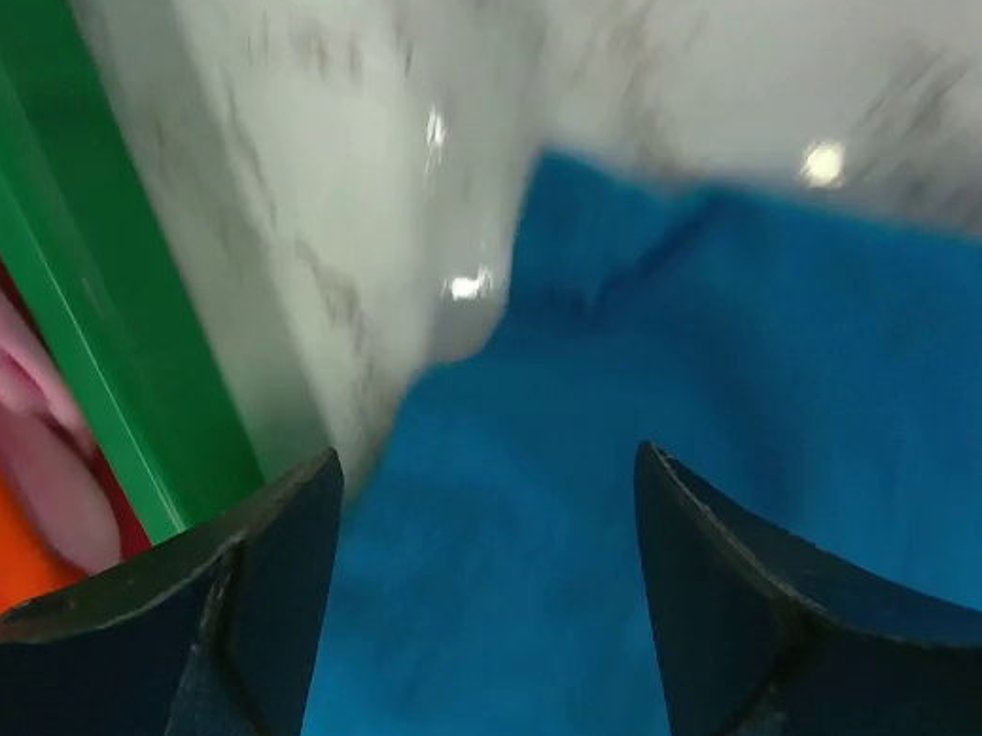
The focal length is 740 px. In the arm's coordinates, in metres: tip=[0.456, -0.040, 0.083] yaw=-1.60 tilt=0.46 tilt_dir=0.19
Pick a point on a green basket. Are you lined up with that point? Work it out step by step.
Green basket: pixel (87, 294)
Spot straight below the gripper: (513, 339)
Error right in the picture ≈ -0.082 m
Error up in the picture ≈ 0.032 m
Picture right, in the arm's axes = (cos(yaw), sin(yaw)) = (cos(-1.60), sin(-1.60)) = (-0.029, -1.000)
Picture up, in the arm's axes = (-sin(yaw), cos(yaw)) = (1.000, -0.029)
Move = error right * picture right + error up * picture up = -0.082 * (-0.029, -1.000) + 0.032 * (1.000, -0.029) = (0.034, 0.081) m
Goal = tip + move = (0.456, -0.040) + (0.034, 0.081) = (0.490, 0.041) m
Length of the move = sqrt(0.034^2 + 0.081^2) = 0.088 m
Lined up (within 0.02 m)? 0.088 >= 0.02, so no
